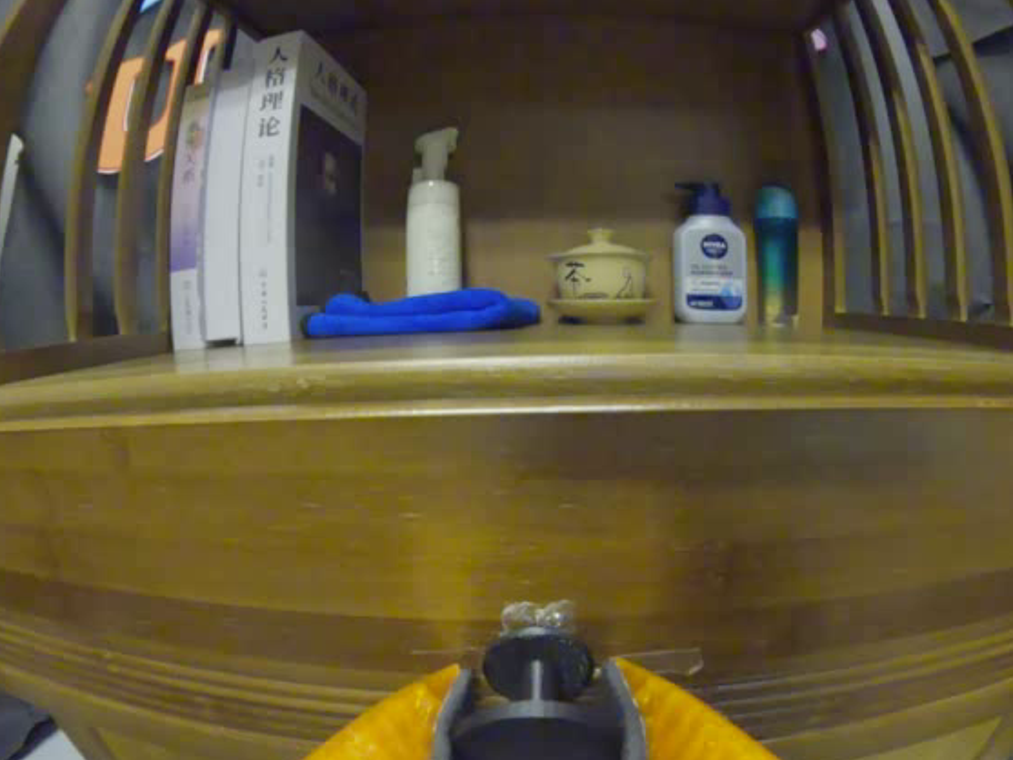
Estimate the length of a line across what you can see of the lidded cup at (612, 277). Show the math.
True size ≈ 7.2 cm
Opposite edges: (553, 277), (648, 277)
Size in the image = 648 - 553 = 95 px
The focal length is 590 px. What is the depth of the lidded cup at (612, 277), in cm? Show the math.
Distance from the camera = focal length · true size / size in the image = 590 · 7.2 / 95 = 44.7 cm
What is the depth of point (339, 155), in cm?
39.4
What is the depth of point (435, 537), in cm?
13.4
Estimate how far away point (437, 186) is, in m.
0.42
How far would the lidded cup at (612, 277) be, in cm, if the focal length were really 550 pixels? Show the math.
Distance from the camera = focal length · true size / size in the image = 550 · 7.2 / 95 = 41.7 cm
